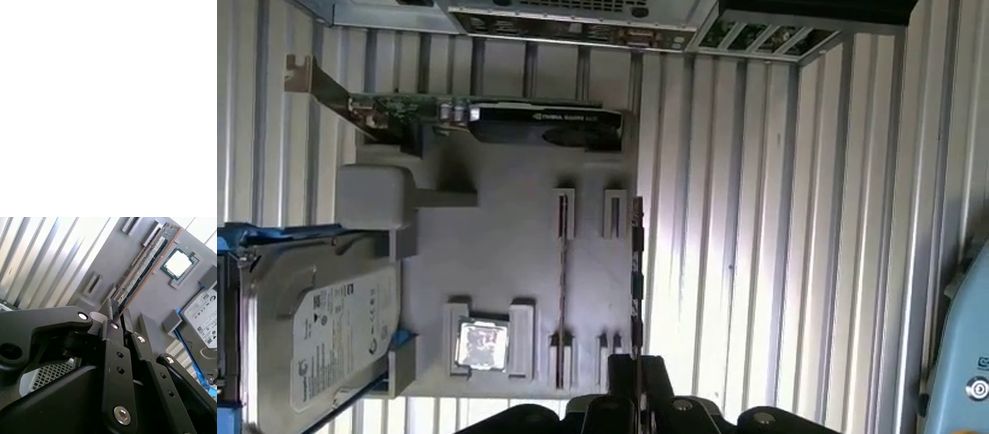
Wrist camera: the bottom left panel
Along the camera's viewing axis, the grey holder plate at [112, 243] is 313 mm out.
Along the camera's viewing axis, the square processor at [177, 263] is 315 mm out.
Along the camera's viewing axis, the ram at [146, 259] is 140 mm out.
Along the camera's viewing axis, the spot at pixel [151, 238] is 288 mm out.
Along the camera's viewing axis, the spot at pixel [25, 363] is 65 mm out.
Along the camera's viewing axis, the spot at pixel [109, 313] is 136 mm out.
